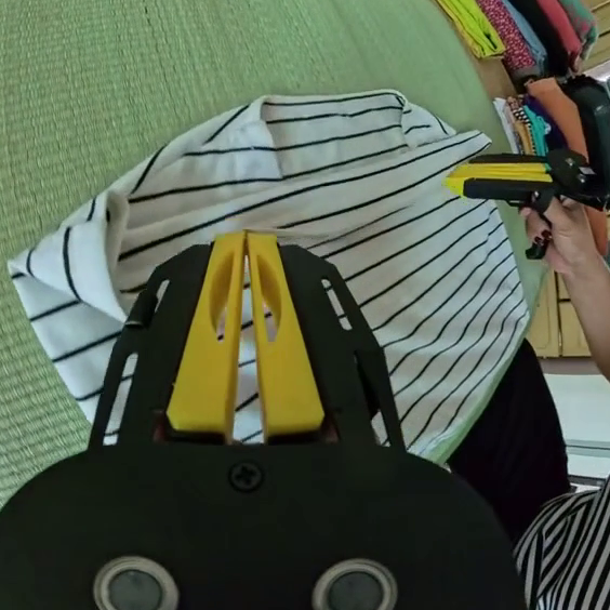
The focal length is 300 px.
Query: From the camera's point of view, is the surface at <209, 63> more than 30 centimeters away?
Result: no
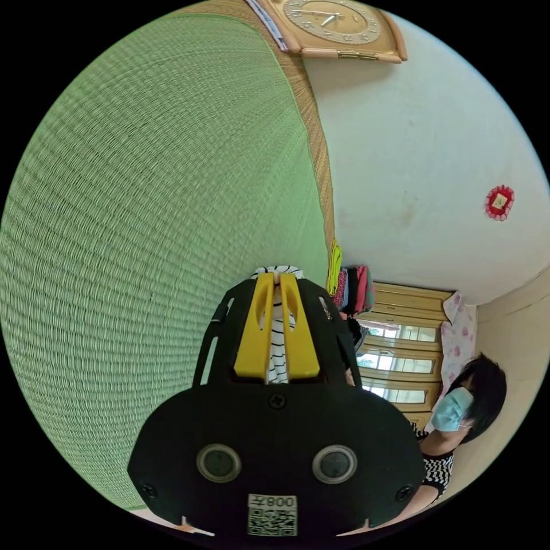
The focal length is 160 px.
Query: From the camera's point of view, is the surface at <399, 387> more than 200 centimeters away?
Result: no
